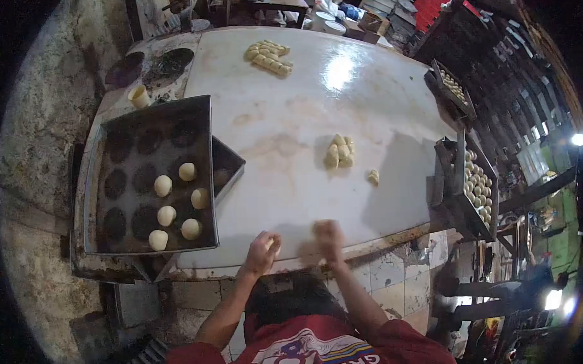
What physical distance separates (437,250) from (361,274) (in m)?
1.025

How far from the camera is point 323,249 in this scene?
0.489 meters

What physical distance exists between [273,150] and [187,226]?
0.345 metres

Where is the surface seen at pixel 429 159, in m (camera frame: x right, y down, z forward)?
(0.653, -0.111, 0.750)

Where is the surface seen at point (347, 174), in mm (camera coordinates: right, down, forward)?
(184, -25, 624)

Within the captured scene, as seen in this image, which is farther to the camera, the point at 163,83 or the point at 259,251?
the point at 163,83

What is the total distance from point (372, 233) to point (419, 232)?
0.233m

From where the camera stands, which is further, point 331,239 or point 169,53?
point 169,53

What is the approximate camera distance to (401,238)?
59.5cm

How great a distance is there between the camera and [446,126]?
87.9cm

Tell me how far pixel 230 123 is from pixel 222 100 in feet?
0.379

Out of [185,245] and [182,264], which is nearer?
[185,245]

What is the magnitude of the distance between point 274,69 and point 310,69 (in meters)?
0.164

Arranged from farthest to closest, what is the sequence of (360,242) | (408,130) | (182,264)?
(408,130)
(360,242)
(182,264)

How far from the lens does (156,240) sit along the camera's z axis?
34.7cm

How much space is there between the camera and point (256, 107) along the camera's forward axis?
0.644 m

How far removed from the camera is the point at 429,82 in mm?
1002

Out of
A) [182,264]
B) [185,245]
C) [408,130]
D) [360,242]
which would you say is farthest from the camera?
[408,130]

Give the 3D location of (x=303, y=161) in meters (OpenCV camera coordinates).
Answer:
(0.037, -0.065, 0.613)

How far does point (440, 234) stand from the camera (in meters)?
1.743

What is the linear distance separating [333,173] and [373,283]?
131.2 centimetres

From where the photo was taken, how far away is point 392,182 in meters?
0.654

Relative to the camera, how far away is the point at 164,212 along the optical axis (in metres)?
0.378
